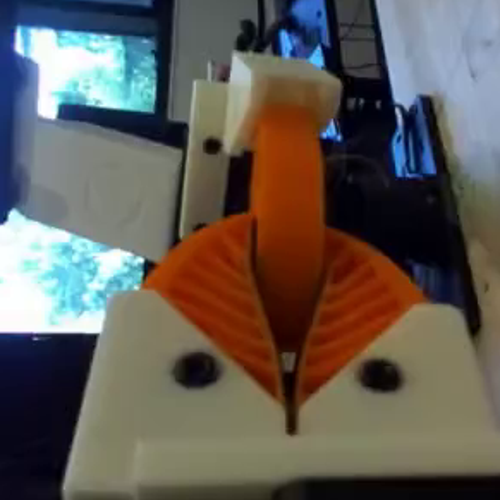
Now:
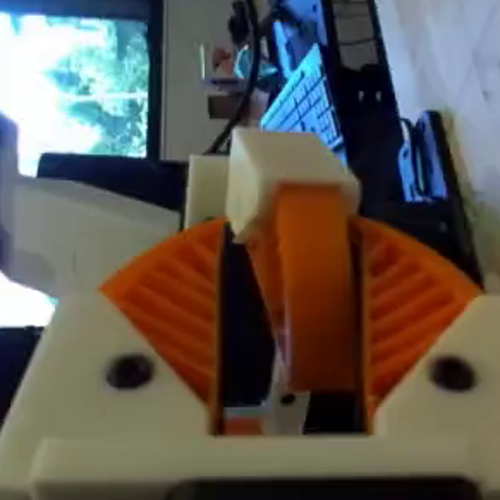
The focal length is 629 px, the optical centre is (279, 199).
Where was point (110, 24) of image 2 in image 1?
[119, 47]
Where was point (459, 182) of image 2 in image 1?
[447, 160]
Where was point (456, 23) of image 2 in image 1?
[448, 12]
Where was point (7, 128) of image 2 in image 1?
[31, 67]
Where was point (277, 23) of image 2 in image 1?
[283, 32]
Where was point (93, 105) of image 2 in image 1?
hidden
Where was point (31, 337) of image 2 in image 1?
[34, 341]
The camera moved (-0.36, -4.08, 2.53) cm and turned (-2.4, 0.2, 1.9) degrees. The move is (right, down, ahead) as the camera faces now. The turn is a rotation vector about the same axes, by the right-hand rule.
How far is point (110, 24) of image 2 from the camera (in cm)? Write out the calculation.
Same point in image 1: (119, 47)
Lens distortion: small
With the camera's turn undone = (119, 47) rotated by (2.4, -0.2, -1.9) degrees = (109, 24)
Parallax in x = 109 − 110 = -1 px, too small to triangulate
Estimated depth ≈ 294.6 cm
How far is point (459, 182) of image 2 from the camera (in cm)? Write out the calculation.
Same point in image 1: (447, 160)
Lens distortion: small
With the camera's turn undone = (447, 160) rotated by (2.4, -0.2, -1.9) degrees = (443, 128)
Parallax in y = 128 − 182 = -54 px
Pixels from centre = 128 − 199 = -71 px
Depth = (focal length × move down − pixels from centre × move ahead) ÷ parallax = (629 × (-4.08) − (-71) × 2.53) ÷ (-54) = (-2566.32 − (-179.63)) ÷ (-54) = -2386.69 ÷ (-54) = 44.2 cm
